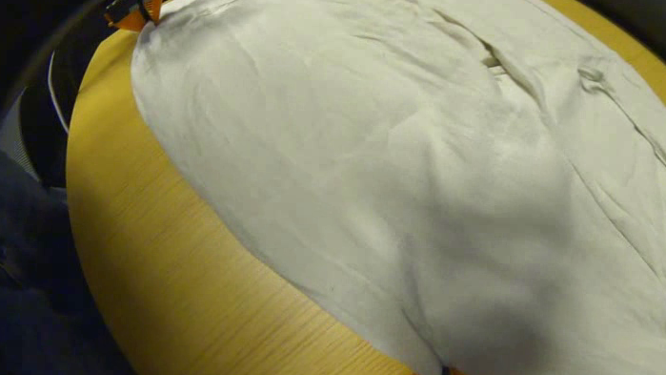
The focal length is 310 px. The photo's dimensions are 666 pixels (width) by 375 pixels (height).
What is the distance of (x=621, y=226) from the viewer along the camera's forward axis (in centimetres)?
12.5

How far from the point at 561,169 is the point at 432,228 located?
0.309 feet

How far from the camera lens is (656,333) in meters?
0.087

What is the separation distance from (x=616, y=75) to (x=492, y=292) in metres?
0.280

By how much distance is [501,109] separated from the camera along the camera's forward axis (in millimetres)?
163

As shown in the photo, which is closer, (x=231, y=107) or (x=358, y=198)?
(x=358, y=198)

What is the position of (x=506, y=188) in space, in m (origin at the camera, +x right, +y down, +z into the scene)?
(0.089, -0.002, 0.141)

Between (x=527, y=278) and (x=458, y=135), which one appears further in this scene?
(x=458, y=135)

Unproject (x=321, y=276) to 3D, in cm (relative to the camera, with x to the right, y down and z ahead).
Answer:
(-0.7, 4.7, 14.1)

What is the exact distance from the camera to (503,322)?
0.383 ft

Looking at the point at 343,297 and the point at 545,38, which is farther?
the point at 545,38

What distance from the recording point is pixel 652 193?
130mm

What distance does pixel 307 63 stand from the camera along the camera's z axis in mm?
191

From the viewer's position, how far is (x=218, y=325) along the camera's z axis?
141 mm

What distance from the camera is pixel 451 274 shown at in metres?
0.131

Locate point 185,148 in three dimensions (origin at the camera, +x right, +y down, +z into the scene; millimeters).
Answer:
(-98, -33, 181)

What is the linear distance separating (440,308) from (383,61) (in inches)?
6.83

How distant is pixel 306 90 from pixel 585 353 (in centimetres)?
24.3

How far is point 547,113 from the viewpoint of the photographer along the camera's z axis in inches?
6.42

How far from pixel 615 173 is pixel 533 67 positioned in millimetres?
111

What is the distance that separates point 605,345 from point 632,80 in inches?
11.72
